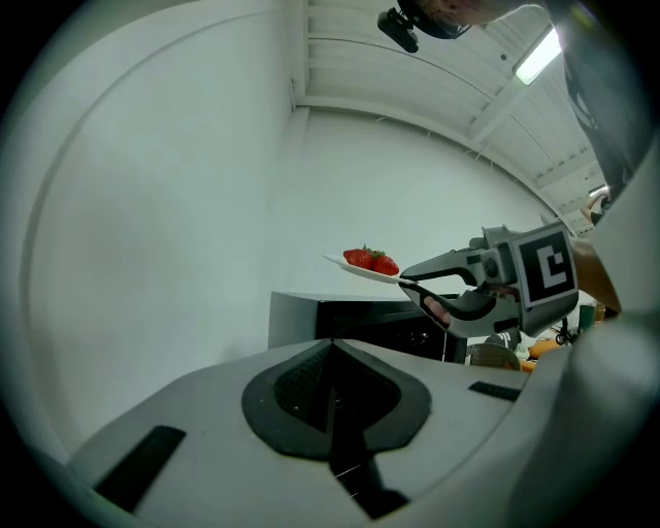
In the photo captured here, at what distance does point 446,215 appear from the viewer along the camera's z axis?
109.0 centimetres

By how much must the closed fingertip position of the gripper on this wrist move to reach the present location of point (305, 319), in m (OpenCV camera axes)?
(-0.039, 0.019, 0.082)

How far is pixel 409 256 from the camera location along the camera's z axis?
1020mm

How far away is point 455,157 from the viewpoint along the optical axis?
1.212 meters

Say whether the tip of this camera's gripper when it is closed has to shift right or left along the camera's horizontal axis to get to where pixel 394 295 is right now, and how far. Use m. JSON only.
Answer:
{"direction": "right", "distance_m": 0.418}

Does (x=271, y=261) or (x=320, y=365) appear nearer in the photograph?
(x=320, y=365)

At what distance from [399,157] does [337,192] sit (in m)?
0.706

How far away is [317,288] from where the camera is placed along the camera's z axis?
94.6 cm

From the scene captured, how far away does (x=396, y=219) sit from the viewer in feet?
3.454

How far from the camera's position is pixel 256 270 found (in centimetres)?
82.7

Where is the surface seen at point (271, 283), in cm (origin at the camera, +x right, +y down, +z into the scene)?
(-35.2, 12.1, 90.0)

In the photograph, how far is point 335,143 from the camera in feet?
3.699

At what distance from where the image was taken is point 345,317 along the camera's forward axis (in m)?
0.193

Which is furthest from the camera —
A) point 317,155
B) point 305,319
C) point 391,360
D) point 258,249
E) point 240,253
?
point 317,155

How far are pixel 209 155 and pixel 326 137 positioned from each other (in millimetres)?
1115

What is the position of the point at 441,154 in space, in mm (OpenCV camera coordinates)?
(1145, -1120, 1199)

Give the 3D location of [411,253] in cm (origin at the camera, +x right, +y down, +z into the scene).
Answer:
(57.8, -7.0, 102.5)

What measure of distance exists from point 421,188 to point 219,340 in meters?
1.619

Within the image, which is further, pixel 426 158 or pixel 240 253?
pixel 426 158

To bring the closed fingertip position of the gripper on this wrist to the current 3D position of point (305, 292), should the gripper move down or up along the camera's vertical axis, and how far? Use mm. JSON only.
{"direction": "down", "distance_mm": 127}

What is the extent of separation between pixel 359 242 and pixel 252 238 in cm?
65.2

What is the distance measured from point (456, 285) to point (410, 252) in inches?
18.87

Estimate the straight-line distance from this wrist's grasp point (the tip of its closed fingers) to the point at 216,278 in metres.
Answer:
0.568

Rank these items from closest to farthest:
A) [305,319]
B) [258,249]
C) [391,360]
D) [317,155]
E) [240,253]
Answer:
[391,360] → [305,319] → [240,253] → [258,249] → [317,155]

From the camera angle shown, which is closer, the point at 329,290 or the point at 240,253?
the point at 240,253

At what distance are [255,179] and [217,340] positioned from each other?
77.3 centimetres

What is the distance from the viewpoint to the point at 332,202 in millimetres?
1038
